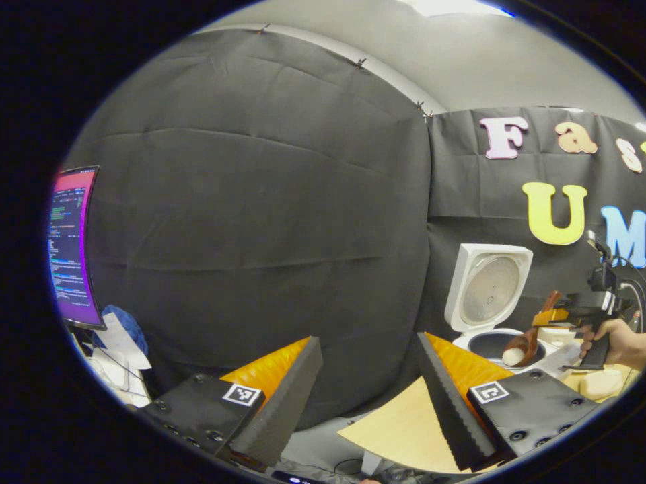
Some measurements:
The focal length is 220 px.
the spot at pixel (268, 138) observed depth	23.3 inches
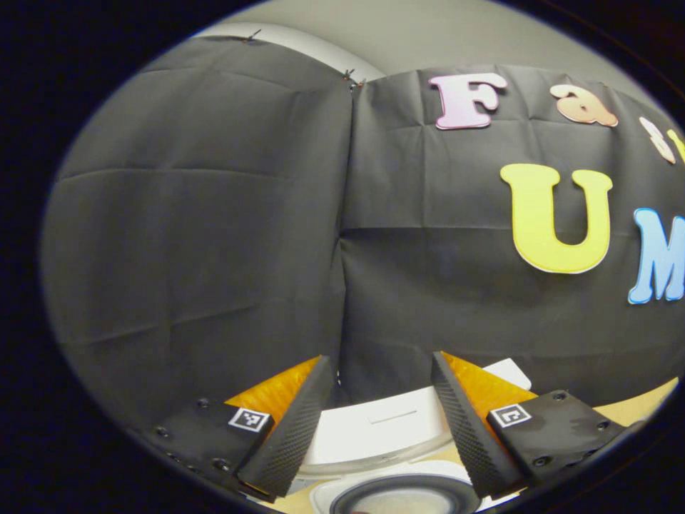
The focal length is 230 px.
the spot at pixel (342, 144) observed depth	32.8 inches
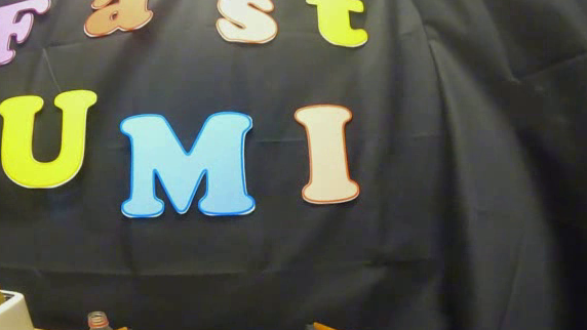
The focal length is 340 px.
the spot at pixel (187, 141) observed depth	32.7 inches
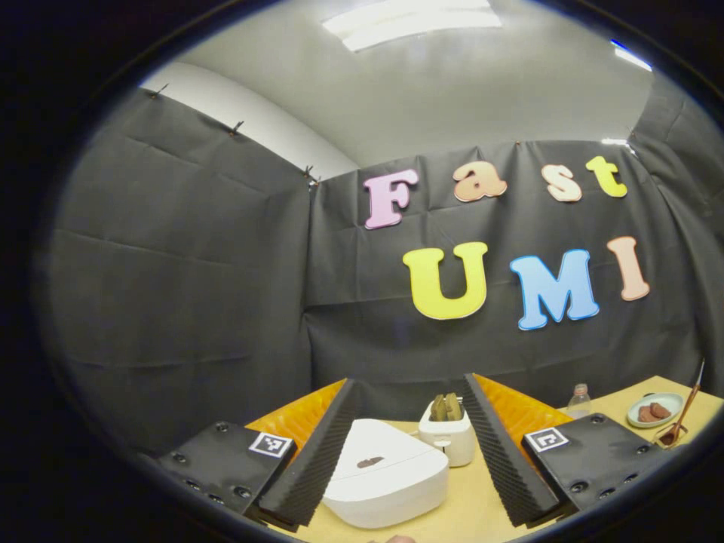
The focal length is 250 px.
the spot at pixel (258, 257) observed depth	42.1 inches
